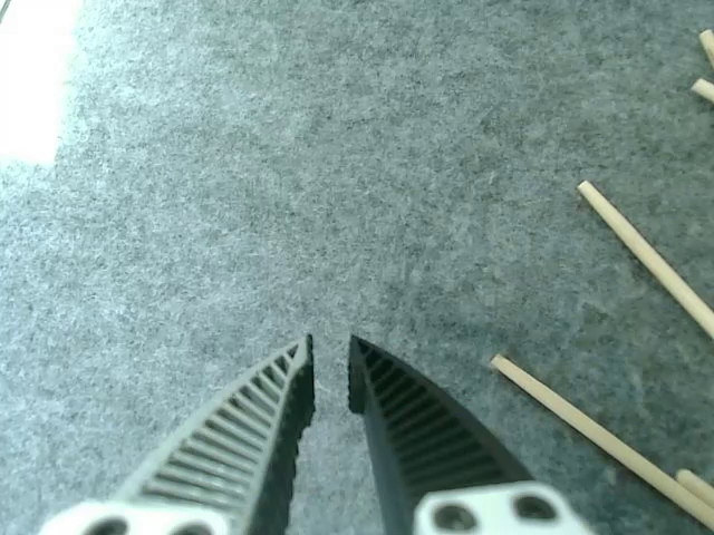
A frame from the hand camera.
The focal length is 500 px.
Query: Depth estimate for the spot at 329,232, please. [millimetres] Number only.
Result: 199
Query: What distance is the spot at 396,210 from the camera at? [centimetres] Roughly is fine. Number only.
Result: 20
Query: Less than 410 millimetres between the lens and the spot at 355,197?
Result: yep
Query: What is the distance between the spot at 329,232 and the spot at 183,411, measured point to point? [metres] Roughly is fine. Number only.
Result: 0.09
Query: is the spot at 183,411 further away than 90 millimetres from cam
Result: yep
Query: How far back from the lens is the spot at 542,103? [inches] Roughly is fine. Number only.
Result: 8
